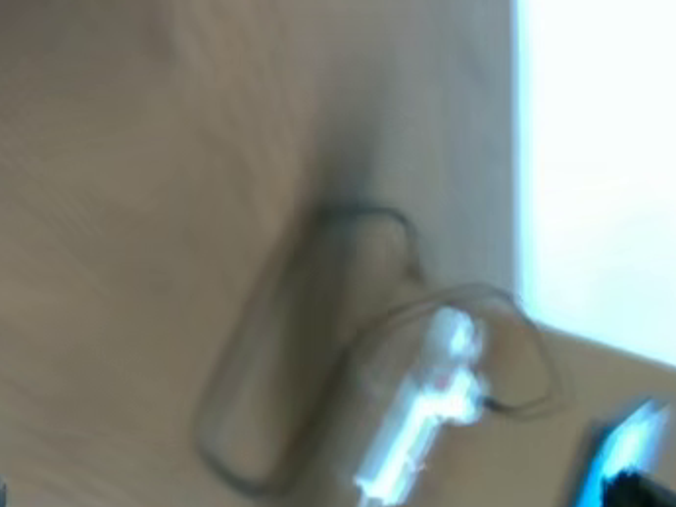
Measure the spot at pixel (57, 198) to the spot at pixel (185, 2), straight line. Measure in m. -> Approx. 0.088 m
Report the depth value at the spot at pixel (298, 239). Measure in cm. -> Approx. 37.7 cm
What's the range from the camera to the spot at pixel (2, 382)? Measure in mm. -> Approx. 217 mm
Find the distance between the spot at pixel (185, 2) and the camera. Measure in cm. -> Approx. 23.9 cm
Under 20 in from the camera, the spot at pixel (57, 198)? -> Yes
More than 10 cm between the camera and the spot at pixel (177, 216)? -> Yes
